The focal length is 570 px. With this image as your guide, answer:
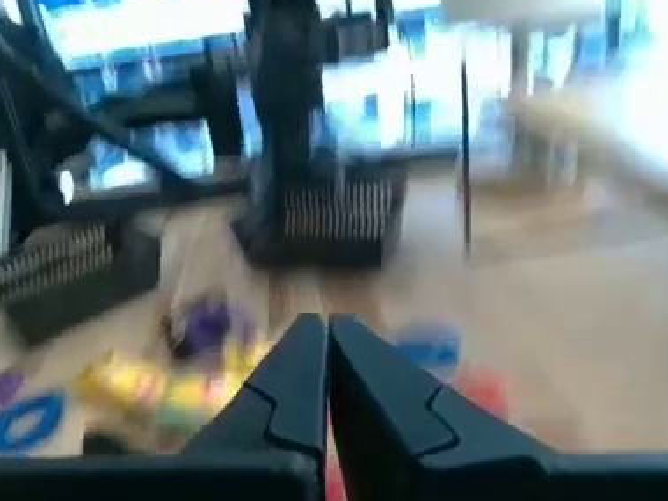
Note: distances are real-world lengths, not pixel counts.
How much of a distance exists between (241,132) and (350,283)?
81.0 centimetres

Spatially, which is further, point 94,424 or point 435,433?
point 94,424

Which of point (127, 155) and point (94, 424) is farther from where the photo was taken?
point (127, 155)

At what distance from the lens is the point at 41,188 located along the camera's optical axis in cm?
73.1

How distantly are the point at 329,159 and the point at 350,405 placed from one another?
0.519 m

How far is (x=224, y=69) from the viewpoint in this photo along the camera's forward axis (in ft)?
3.887

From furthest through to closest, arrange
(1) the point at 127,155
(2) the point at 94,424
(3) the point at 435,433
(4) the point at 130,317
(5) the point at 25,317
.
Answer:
1. (1) the point at 127,155
2. (4) the point at 130,317
3. (5) the point at 25,317
4. (2) the point at 94,424
5. (3) the point at 435,433

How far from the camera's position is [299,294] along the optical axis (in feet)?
1.646

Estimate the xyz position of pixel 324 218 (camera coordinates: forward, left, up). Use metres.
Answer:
(0.586, 0.011, 0.033)

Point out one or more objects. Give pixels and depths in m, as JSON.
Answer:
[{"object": "table", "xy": [480, 315], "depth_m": 0.441}]

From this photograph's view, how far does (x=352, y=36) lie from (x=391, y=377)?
53.1cm

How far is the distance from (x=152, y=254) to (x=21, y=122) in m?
0.330

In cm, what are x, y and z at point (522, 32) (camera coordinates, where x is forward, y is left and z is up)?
(54.7, -17.6, 20.5)

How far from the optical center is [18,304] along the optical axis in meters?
0.440

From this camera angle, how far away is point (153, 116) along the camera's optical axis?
3.951 feet

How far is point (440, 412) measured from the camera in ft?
0.226

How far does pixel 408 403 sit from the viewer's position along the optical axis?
2.78 inches

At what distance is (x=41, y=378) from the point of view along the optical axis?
1.374ft
